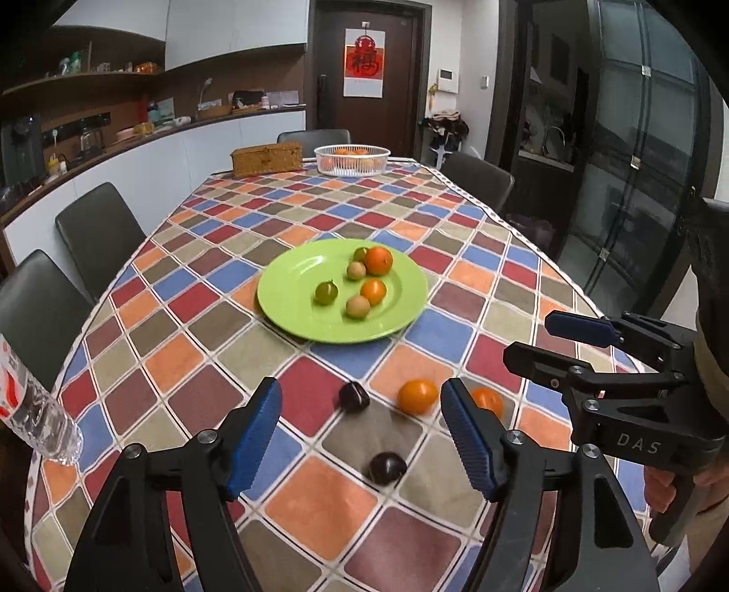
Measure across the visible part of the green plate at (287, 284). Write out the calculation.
Physical span: about 21.6 cm
Edges: (257, 291), (427, 291)
Span in the image = 427 - 257 = 170 px
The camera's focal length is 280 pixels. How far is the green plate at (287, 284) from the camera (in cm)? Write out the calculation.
Distance from the camera = focal length * physical span / span in the image = 280 * 21.6 / 170 = 35.6 cm
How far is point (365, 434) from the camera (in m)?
0.23
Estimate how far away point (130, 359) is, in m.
0.26
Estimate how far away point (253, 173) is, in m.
0.85
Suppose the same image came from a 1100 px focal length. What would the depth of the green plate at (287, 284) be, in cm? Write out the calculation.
Distance from the camera = focal length * physical span / span in the image = 1100 * 21.6 / 170 = 139.8 cm
